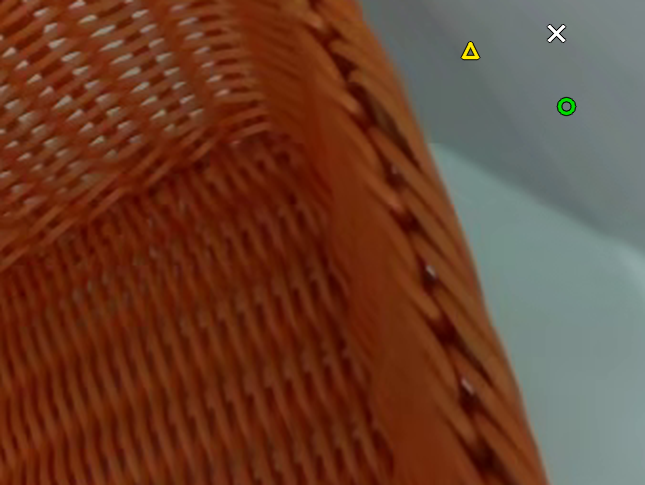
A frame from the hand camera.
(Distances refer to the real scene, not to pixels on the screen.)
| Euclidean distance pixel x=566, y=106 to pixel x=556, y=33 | 3 centimetres |
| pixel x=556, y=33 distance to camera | 30 centimetres |
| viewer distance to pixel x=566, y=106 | 32 centimetres |
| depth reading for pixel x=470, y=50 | 33 centimetres |
